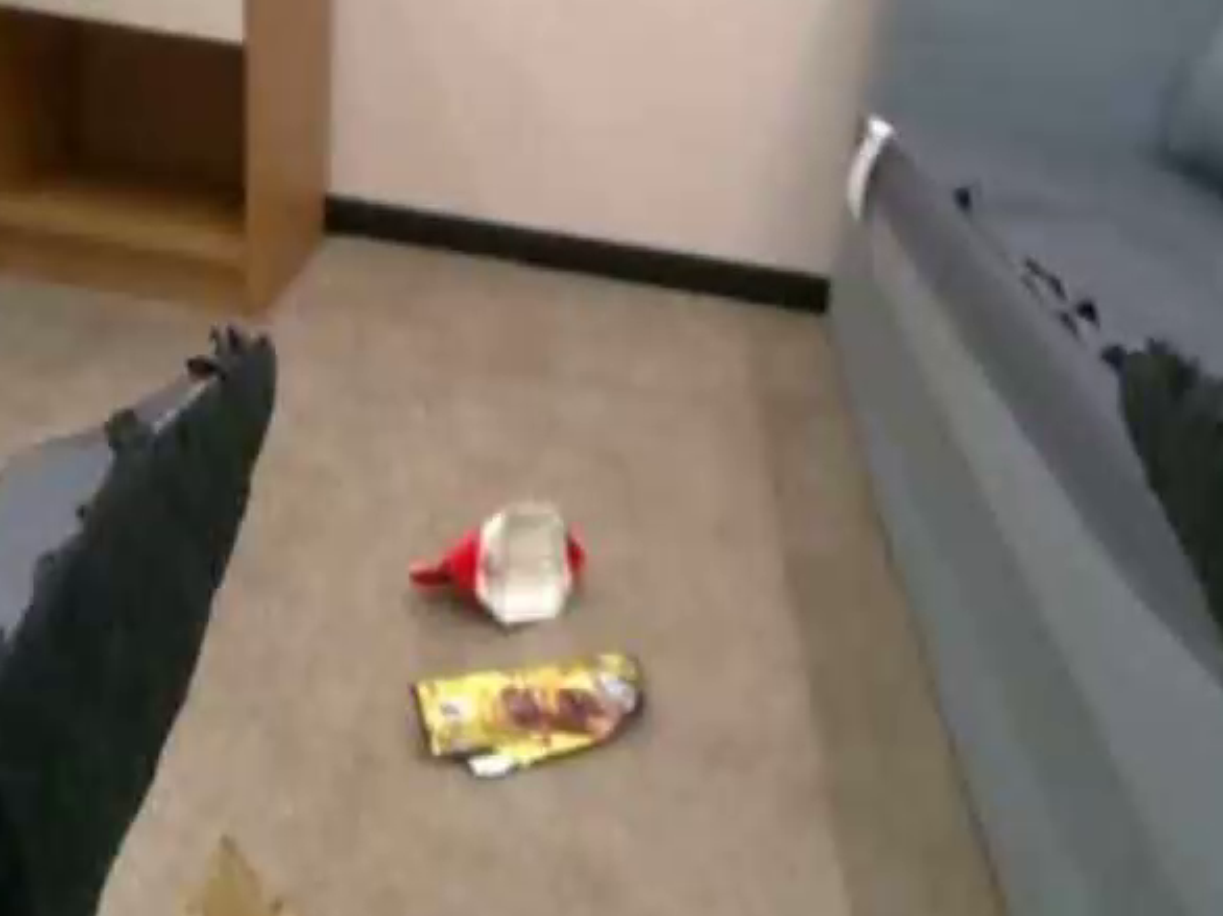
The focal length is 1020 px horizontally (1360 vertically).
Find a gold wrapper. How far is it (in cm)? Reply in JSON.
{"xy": [501, 718], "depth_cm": 81.2}
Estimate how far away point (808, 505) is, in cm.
117.8
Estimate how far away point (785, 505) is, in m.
1.172
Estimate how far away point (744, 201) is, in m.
1.637
